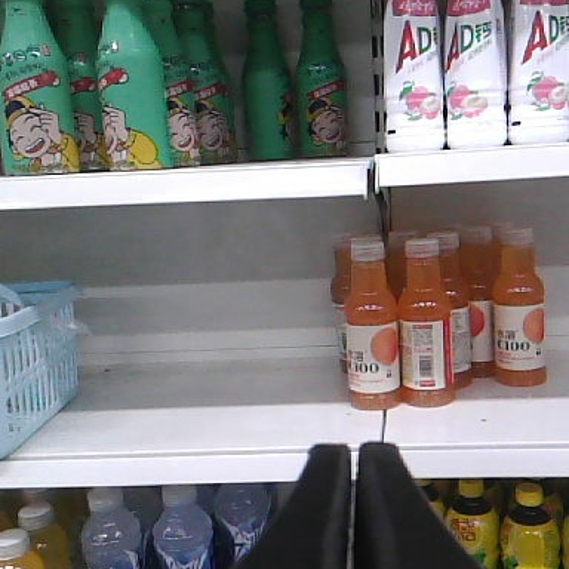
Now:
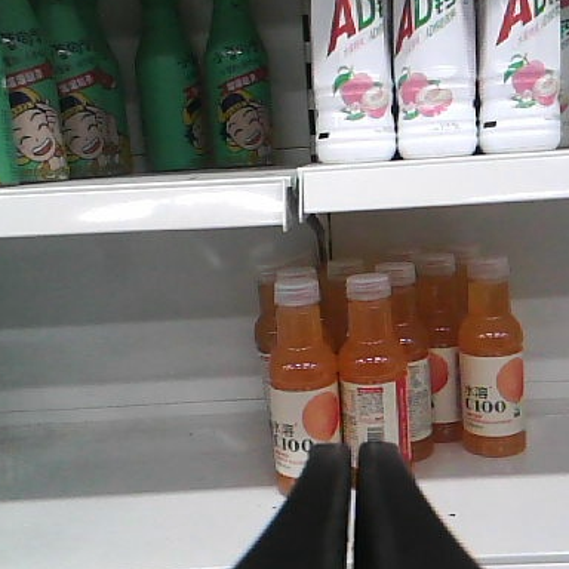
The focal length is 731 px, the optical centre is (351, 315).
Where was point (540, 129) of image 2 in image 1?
[554, 127]
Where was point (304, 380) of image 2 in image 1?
[372, 317]
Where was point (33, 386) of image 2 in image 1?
[153, 331]
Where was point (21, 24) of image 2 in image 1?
[172, 50]
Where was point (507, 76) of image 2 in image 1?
[529, 87]
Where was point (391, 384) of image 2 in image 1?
[439, 322]
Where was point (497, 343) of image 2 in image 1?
[523, 295]
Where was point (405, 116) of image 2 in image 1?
[452, 117]
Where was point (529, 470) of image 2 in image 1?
[548, 395]
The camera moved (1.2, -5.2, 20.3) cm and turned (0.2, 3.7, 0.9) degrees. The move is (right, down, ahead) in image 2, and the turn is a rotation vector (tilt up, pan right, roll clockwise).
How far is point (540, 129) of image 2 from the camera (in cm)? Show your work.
Same point in image 1: (554, 127)
Lens distortion: small
Without the rotation = (554, 127) rotated by (-0.2, -3.7, -0.9) degrees = (501, 130)
Disparity in x = 501 - 540 = -39 px
Pixels from centre = 501 - 351 = 150 px
Depth = (focal length * move right - pixels from centre * move ahead) / disparity = (731 * 1.2 - 150 * 20.3) / (-39) = (877.2 - 3045) / (-39) = -2167.8 / (-39) = 55.6 cm
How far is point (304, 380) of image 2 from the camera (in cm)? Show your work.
Same point in image 1: (372, 317)
Lens distortion: small
Without the rotation = (372, 317) rotated by (-0.2, -3.7, -0.9) degrees = (325, 320)
Disparity in y = 320 - 380 = -60 px
Pixels from centre = 320 - 315 = 5 px
Depth = (focal length * move down - pixels from centre * move ahead) / disparity = (731 * (-5.2) - 5 * 20.3) / (-60) = (-3801.2 - 101.5) / (-60) = -3902.7 / (-60) = 65.0 cm
